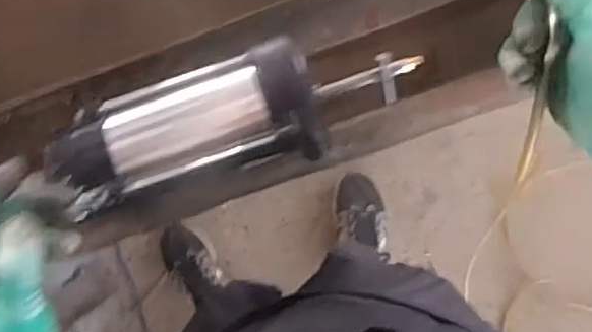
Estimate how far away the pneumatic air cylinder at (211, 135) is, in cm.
50.7
